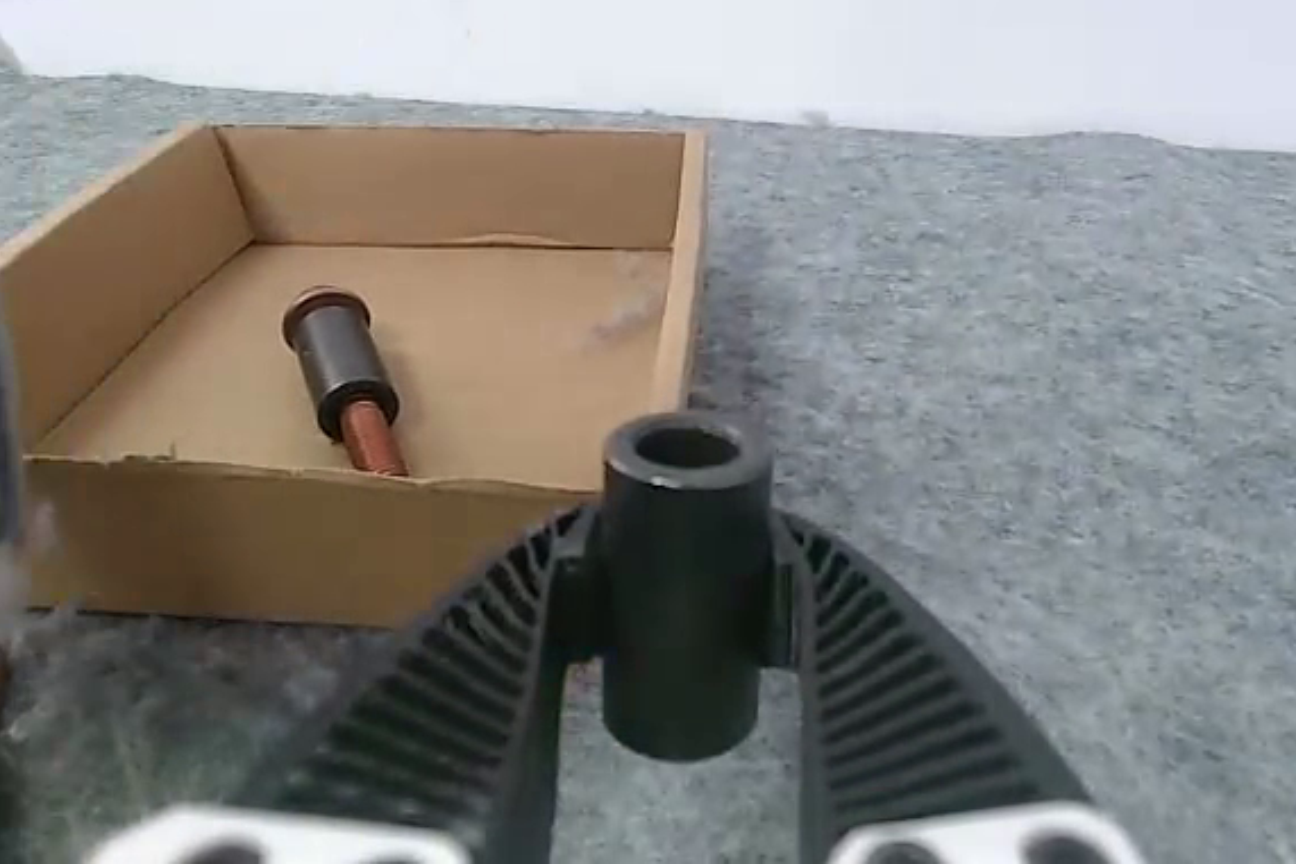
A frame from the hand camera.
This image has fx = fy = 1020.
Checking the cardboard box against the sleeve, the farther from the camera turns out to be the cardboard box.
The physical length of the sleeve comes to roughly 4.0 cm.
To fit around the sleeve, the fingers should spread 2.0 cm.
